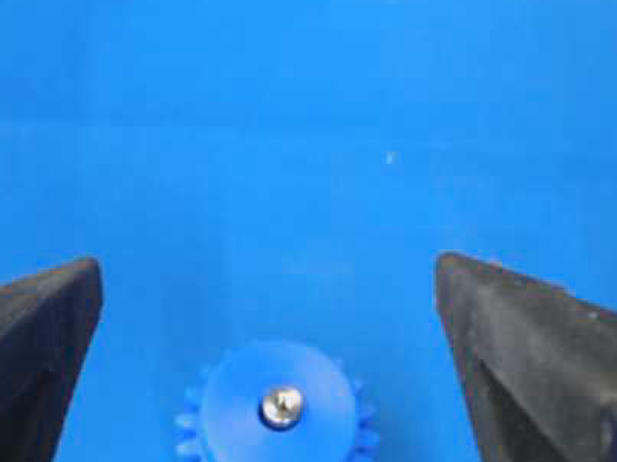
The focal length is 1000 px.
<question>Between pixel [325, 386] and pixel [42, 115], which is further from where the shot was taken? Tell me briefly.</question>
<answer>Pixel [42, 115] is further.</answer>
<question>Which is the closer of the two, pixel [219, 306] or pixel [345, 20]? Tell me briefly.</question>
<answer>Closer: pixel [219, 306]</answer>
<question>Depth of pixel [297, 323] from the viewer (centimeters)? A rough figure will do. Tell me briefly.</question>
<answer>It's roughly 37 centimeters from the lens.</answer>
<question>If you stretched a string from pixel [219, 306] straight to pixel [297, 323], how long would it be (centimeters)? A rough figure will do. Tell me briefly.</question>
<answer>They're about 3 centimeters apart.</answer>
